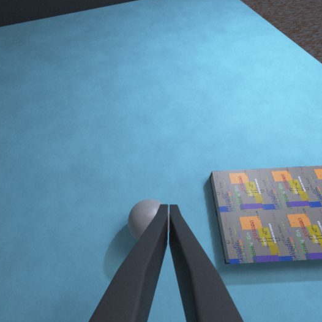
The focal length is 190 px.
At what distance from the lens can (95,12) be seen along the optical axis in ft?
1.954

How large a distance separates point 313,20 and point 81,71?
2.535 meters

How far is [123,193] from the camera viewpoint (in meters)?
0.305

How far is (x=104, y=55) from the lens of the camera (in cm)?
48.5

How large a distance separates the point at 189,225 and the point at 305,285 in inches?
6.17

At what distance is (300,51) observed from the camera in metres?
0.469

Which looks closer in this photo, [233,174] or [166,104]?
[233,174]

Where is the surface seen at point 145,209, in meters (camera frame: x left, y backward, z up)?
(0.019, -0.236, -0.059)

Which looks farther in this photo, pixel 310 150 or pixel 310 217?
pixel 310 150

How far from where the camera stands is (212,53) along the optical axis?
476 millimetres

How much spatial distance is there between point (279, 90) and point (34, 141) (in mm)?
507

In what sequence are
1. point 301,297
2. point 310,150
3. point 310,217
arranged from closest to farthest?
point 301,297, point 310,217, point 310,150

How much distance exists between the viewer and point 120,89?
0.421 meters

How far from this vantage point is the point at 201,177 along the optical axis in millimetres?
314

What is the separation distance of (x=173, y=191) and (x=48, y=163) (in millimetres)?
223

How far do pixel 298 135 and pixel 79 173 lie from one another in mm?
398

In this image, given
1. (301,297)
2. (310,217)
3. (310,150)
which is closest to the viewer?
(301,297)

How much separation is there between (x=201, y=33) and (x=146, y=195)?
0.481 meters

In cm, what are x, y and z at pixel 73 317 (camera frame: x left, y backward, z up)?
(10.5, -23.1, -18.7)

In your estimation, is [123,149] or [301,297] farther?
[123,149]

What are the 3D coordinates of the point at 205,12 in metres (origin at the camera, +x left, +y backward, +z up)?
(-0.136, -0.577, 0.453)

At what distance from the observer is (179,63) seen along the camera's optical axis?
0.459 metres

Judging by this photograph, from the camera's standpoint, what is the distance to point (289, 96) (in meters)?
0.396
